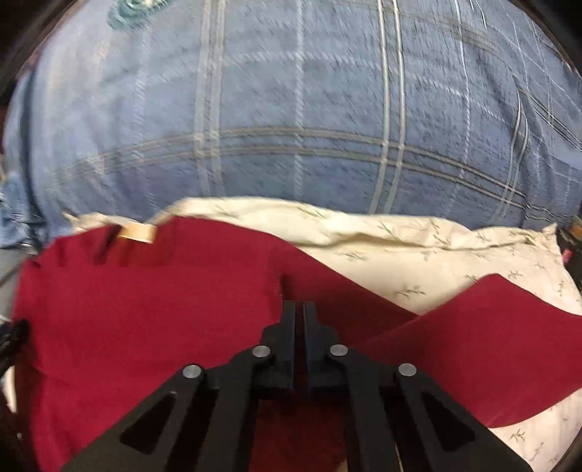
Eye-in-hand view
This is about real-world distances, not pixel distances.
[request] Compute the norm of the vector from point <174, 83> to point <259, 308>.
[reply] 20.4 cm.
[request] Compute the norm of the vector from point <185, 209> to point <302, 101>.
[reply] 13.9 cm.
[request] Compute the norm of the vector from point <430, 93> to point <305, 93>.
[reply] 10.9 cm.
